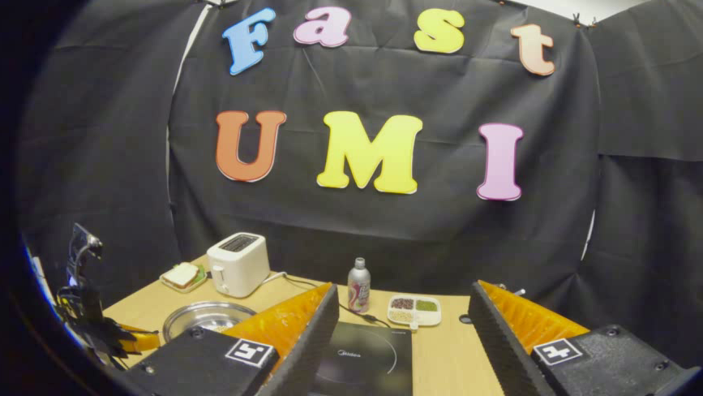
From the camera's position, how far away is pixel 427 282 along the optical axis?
0.93 m

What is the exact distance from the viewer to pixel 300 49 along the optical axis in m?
0.94

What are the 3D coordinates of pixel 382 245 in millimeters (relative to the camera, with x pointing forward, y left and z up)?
(943, -109, -197)

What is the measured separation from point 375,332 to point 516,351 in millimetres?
586

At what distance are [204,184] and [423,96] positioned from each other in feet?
3.35

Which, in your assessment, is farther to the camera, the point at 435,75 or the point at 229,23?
the point at 229,23

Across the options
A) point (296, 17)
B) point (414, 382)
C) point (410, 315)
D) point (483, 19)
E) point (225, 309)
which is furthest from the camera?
point (296, 17)

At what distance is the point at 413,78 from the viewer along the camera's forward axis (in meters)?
0.88

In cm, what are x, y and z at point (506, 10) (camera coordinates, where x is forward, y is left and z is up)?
(74.3, -66.4, 100.4)

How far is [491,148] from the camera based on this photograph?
2.730 ft

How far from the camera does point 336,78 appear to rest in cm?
92.6

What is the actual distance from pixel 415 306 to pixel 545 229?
0.60 m

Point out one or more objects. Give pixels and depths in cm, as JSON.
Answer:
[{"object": "pot", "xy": [207, 316], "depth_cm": 53.7}, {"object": "cooktop", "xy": [357, 372], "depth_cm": 41.6}]

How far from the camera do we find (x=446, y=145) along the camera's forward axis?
0.87m

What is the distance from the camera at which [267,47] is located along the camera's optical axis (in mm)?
967

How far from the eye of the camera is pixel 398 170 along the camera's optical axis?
2.992ft

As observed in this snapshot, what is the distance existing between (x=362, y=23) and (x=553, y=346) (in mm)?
1229

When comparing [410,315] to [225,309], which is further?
[410,315]
